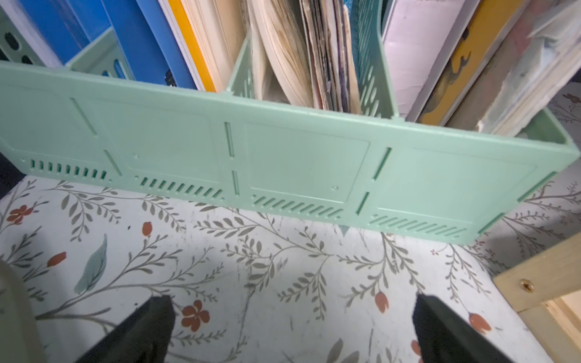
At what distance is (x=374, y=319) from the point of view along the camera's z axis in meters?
0.15

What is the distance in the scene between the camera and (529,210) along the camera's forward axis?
0.20m

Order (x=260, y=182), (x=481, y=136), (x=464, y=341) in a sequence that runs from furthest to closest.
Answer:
(x=260, y=182) > (x=481, y=136) > (x=464, y=341)

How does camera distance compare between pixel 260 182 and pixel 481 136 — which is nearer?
pixel 481 136

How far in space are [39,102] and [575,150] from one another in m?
0.26

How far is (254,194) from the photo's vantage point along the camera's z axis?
0.17 metres

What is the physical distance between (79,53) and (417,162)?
18.2 cm

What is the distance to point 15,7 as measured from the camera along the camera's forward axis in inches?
4.97

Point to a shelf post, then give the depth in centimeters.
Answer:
(578, 263), 12.6 centimeters

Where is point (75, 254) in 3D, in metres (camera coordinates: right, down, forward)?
(-0.134, 0.042, 0.163)

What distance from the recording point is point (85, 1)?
13.0cm

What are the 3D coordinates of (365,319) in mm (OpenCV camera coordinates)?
(44, 74, 154)

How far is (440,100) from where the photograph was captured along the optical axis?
0.566 ft

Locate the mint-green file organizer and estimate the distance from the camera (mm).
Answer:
(281, 164), 143 mm

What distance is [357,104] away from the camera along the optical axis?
0.16m

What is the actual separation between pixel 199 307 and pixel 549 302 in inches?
7.71

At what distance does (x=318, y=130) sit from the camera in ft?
0.40

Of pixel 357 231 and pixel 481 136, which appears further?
pixel 357 231

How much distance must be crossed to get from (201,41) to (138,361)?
151mm
